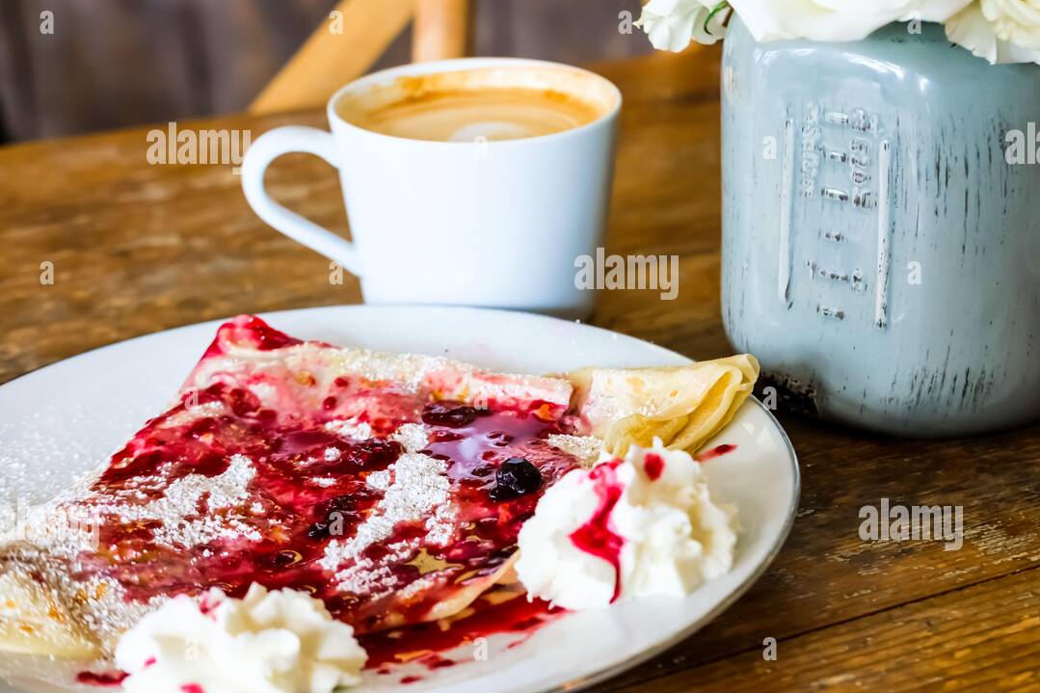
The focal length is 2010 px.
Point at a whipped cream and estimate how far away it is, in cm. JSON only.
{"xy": [239, 647], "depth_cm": 44.5}
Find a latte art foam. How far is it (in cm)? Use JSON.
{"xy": [479, 104], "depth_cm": 68.0}
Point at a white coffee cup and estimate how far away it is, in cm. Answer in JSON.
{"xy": [456, 204], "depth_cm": 60.4}
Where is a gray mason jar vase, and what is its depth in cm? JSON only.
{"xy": [921, 226], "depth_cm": 53.7}
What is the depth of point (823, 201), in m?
0.549
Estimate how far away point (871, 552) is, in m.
0.519
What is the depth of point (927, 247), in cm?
53.8
